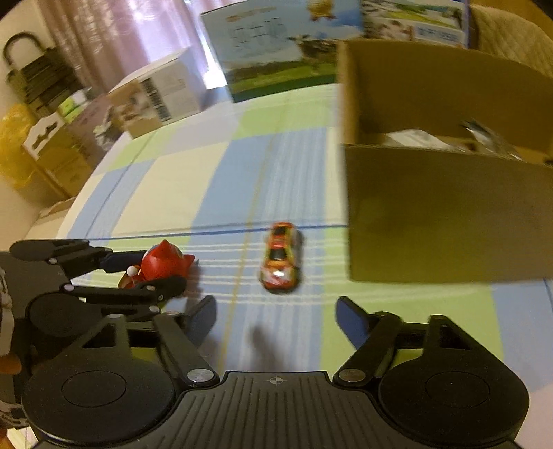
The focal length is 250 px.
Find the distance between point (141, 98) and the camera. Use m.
About 0.416 m.
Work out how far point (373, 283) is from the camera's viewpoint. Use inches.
About 7.5 in.
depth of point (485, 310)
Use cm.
About 14.8 cm.
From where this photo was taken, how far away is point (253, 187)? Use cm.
About 29.1 cm.
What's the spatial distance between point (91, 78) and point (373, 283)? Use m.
About 1.968 m.
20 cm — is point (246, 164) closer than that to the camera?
Nope.
